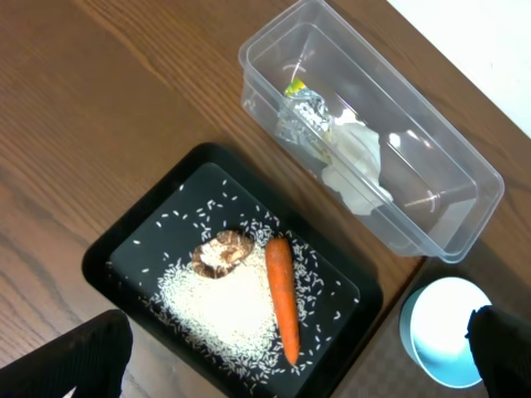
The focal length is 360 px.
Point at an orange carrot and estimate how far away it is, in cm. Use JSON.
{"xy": [280, 265], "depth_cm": 38.8}
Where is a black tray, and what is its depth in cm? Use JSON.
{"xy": [211, 173], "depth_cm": 41.8}
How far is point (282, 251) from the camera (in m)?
0.391
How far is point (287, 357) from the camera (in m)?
0.384
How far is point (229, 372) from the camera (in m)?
0.376
